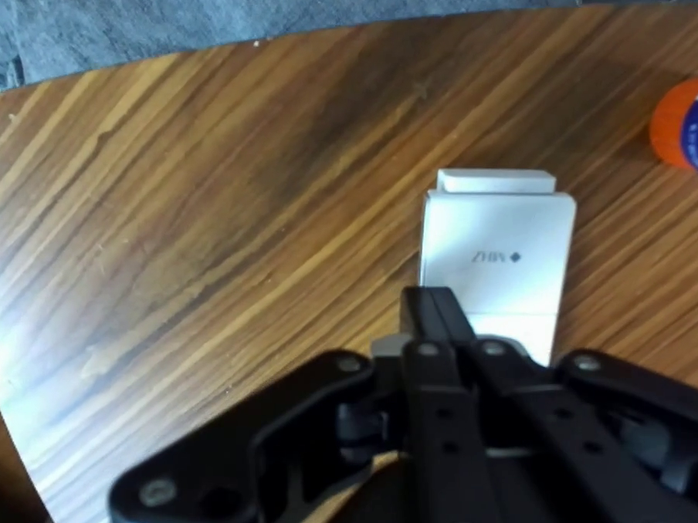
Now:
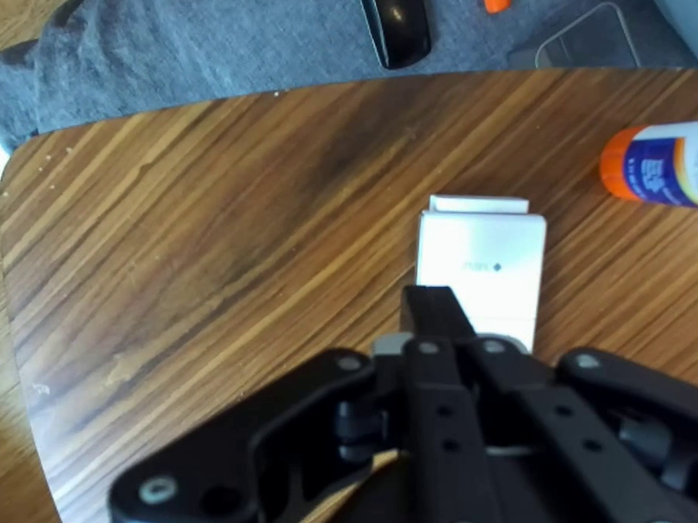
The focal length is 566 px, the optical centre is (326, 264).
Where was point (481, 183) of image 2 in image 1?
[504, 150]
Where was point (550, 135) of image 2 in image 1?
[591, 90]
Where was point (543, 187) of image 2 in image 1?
[579, 152]
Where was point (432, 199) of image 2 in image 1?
[441, 177]
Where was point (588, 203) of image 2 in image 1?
[633, 171]
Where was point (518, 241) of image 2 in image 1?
[541, 226]
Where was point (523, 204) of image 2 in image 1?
[550, 181]
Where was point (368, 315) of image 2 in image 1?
[370, 302]
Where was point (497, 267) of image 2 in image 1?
[515, 257]
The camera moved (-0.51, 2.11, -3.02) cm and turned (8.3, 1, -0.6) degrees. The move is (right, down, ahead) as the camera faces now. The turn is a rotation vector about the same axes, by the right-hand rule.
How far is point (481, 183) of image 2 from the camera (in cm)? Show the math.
Same point in image 1: (504, 150)
Lens distortion: small
Without the rotation = (504, 150) rotated by (-8.3, -1, 0.6) degrees = (491, 236)
Shift in y = 236 - 183 = 53 px
Pixels from centre = 236 - 264 = -28 px
Depth = (focal length · move down - pixels from centre · move ahead) / shift = (566 · 2.11 - (-28) · (-3.02)) / 53 = (1194.26 - 84.56) / 53 = 1109.7 / 53 = 20.9 cm
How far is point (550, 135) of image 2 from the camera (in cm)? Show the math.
Same point in image 1: (591, 90)
Lens distortion: small
Without the rotation = (591, 90) rotated by (-8.3, -1, 0.6) degrees = (572, 180)
Shift in y = 180 - 135 = 45 px
Pixels from centre = 180 - 264 = -84 px
Depth = (focal length · move down - pixels from centre · move ahead) / shift = (566 · 2.11 - (-84) · (-3.02)) / 45 = (1194.26 - 253.68) / 45 = 940.58 / 45 = 20.9 cm
